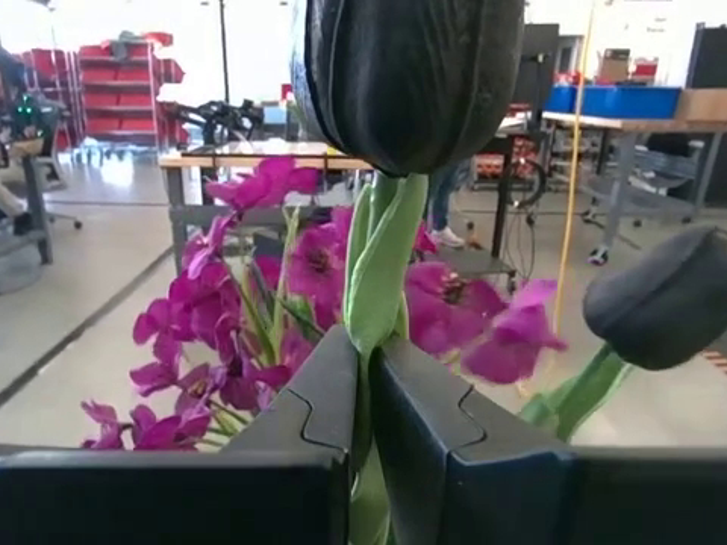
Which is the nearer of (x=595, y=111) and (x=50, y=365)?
(x=50, y=365)

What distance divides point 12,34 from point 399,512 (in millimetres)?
4824

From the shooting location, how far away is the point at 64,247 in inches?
122.53

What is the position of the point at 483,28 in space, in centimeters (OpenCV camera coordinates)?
(2.0, -4.1, 8.3)

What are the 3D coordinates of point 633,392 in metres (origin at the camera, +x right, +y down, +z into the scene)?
(1.132, 0.507, 2.165)

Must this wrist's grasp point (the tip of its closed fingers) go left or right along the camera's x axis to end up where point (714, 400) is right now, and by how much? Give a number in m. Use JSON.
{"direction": "right", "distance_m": 1.453}

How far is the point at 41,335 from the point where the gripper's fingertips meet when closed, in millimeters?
2539

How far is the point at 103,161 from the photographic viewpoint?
470.9 cm

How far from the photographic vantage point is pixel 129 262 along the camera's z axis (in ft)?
9.772

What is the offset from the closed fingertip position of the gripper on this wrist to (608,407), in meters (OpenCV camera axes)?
(0.973, 0.525, 1.944)

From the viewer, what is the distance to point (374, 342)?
97mm

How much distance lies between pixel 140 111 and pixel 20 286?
2.586 metres

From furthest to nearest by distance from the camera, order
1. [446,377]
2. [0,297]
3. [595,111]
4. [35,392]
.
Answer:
1. [595,111]
2. [0,297]
3. [35,392]
4. [446,377]

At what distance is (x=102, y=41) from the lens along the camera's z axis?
4.266 meters

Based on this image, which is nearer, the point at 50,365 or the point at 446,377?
the point at 446,377

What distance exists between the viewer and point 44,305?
238.9cm

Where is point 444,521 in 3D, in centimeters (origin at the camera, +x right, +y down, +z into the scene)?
(1.0, 3.1, 6.3)

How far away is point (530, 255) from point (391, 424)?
3533mm

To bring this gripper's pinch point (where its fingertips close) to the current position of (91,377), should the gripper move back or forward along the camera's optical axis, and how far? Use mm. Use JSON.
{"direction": "forward", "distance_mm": 1806}

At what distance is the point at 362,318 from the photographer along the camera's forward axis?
9.7 cm

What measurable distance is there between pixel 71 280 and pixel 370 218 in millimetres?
3067

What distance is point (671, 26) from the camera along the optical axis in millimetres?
3994

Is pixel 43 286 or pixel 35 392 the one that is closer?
pixel 35 392

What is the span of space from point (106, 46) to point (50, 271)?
263.5cm

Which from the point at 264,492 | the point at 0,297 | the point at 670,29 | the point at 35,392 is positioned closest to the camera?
the point at 264,492

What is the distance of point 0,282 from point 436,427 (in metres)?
3.253

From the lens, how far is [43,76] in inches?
157.03
